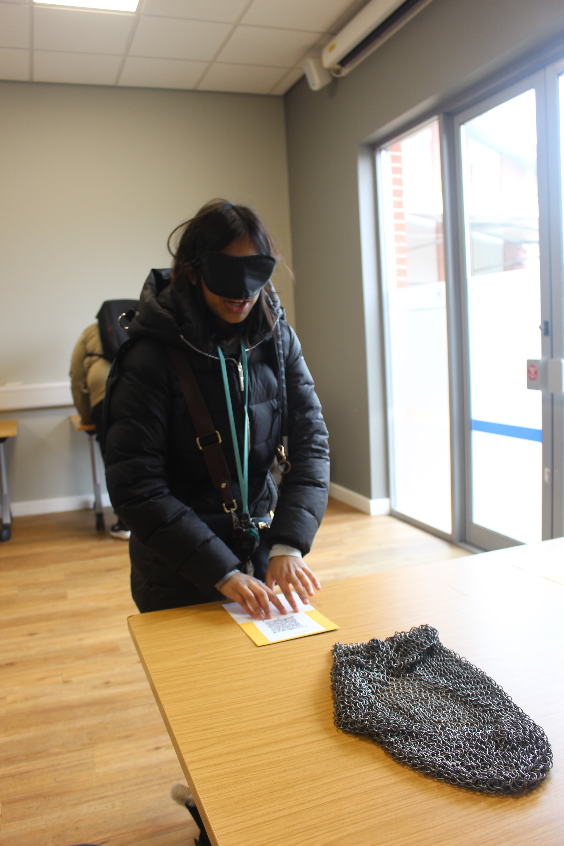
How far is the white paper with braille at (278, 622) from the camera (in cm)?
118.5
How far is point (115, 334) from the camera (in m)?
4.22
